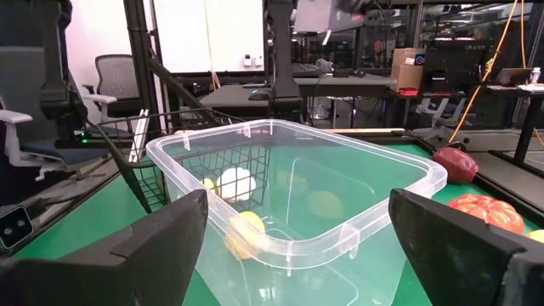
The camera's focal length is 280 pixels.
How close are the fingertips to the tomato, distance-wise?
34.2 centimeters
